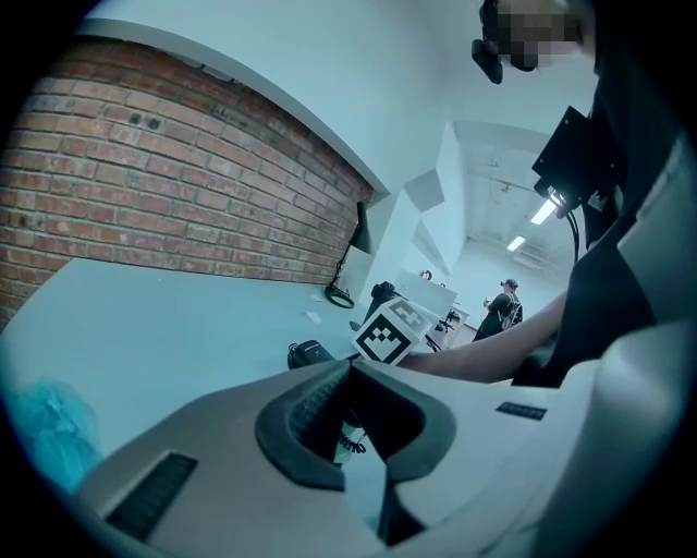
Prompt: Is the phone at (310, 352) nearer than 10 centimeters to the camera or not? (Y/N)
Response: N

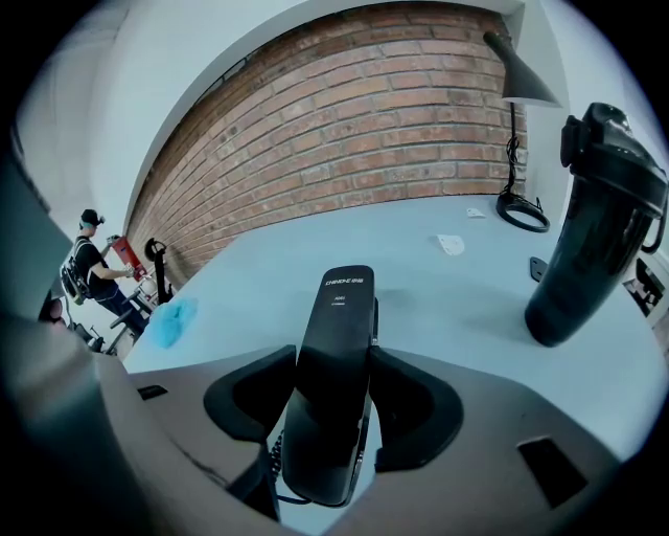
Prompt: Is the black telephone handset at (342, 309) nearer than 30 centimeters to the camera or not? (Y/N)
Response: Y

